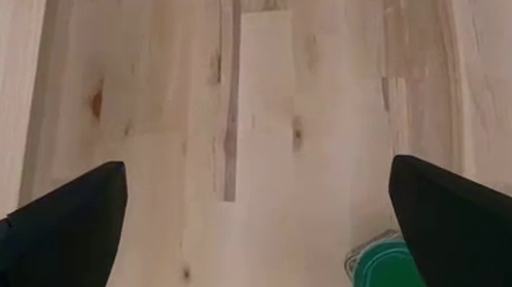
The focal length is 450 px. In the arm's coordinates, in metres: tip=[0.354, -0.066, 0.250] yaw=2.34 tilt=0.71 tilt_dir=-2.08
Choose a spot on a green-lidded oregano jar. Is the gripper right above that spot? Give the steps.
Green-lidded oregano jar: pixel (398, 284)
Spot straight below the gripper: (312, 236)
Gap right in the picture: about 0.046 m
Gap up in the picture: about -0.029 m
Picture right, in the arm's axes = (cos(yaw), sin(yaw)) = (cos(2.34), sin(2.34)) = (-0.696, 0.718)
Picture up, in the arm's axes = (-sin(yaw), cos(yaw)) = (-0.718, -0.696)
Move = gap right * picture right + gap up * picture up = 0.046 * (-0.696, 0.718) + (-0.029) * (-0.718, -0.696) = (-0.011, 0.053) m
New position = tip + move = (0.354, -0.066) + (-0.011, 0.053) = (0.343, -0.013) m
Distance to move = sqrt((-0.011)^2 + 0.053^2) = 0.054 m
Lined up (within 0.02 m)? 0.054 >= 0.02, so no
